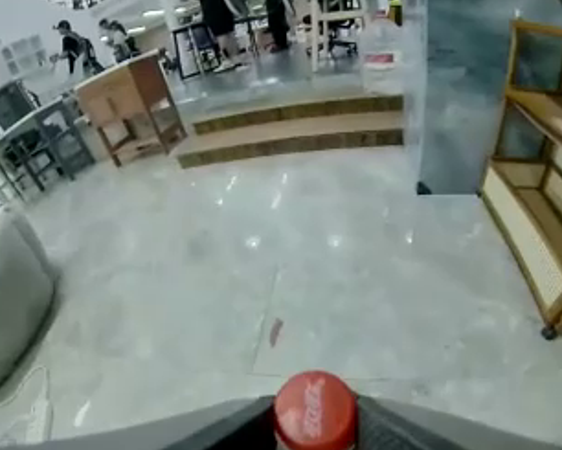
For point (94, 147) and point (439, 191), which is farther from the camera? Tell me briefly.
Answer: Point (94, 147), I'd say.
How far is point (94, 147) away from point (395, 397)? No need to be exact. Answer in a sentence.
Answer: I'd say 145 inches.
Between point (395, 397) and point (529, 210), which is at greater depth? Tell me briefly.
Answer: point (529, 210)
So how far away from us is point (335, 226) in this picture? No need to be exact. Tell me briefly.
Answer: Maybe 42 inches.
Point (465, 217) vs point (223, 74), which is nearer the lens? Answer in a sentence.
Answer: Point (465, 217) is nearer the lens.
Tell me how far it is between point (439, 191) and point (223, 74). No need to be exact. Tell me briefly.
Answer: roughly 137 inches
